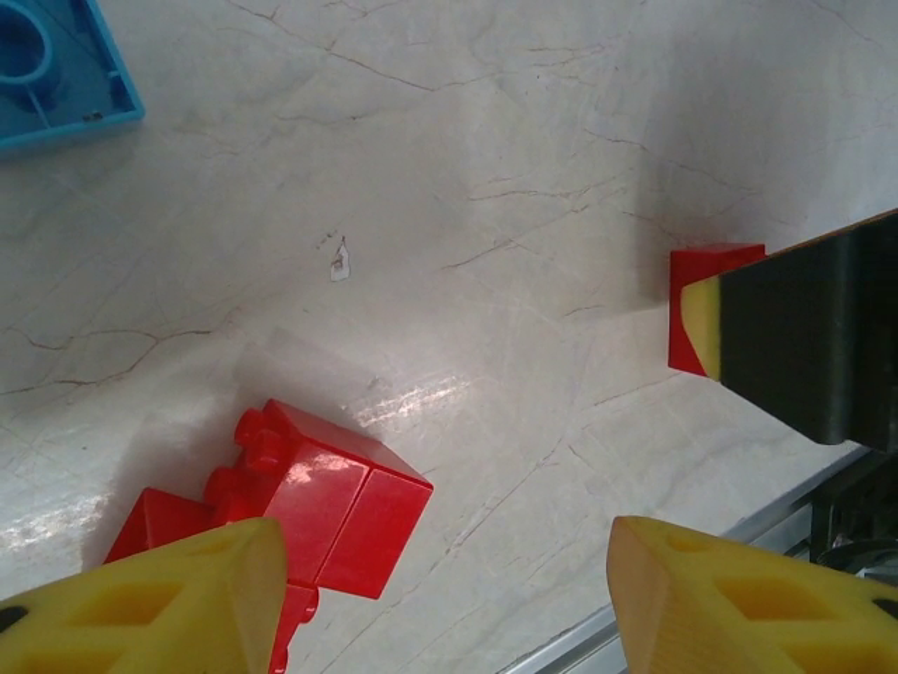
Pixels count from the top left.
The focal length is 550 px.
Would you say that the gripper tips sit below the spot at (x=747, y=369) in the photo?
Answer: Yes.
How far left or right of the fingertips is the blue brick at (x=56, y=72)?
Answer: Probably 0.068m to the left.
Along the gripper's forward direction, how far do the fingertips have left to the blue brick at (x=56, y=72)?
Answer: 0.038m.
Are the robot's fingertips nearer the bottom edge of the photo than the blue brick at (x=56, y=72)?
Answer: Yes.
